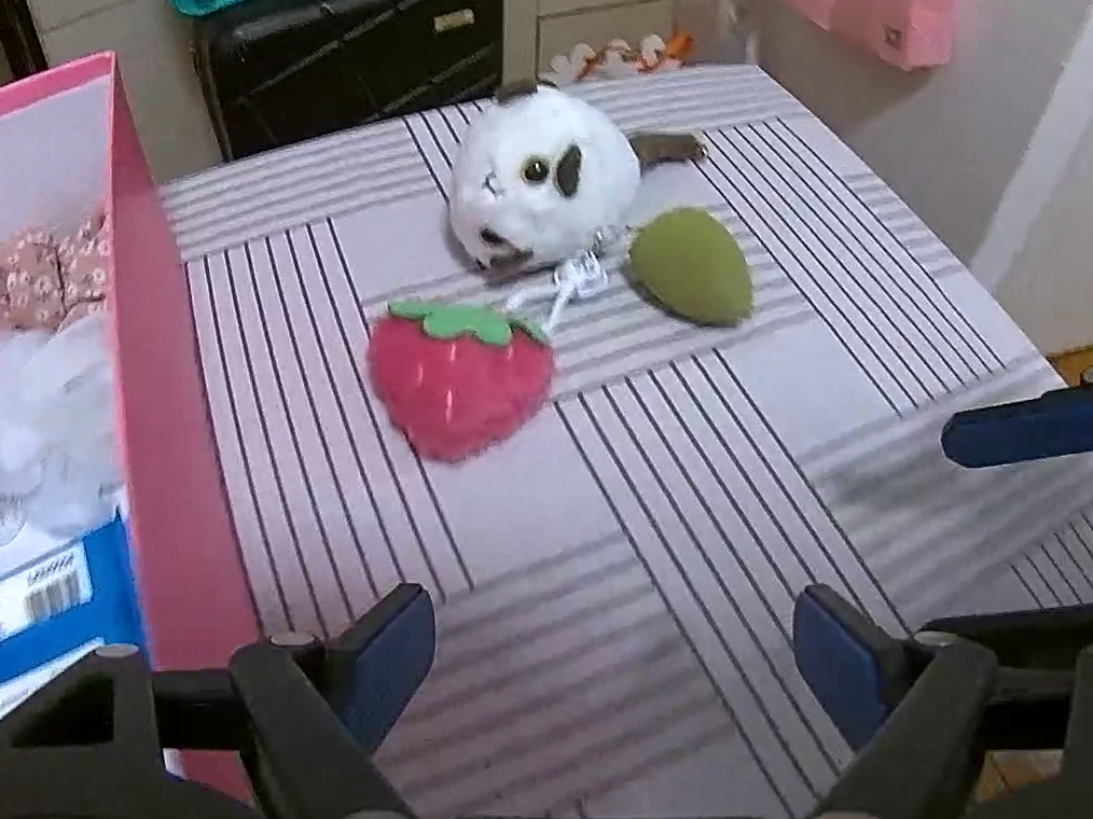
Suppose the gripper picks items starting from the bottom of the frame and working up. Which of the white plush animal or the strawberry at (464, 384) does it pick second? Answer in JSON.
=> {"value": "the white plush animal"}
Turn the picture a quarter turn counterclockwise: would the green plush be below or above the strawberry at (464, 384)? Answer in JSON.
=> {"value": "above"}
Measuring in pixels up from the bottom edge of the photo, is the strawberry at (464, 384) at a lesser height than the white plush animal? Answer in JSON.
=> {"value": "yes"}
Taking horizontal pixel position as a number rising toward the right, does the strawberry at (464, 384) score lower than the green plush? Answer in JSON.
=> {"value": "yes"}
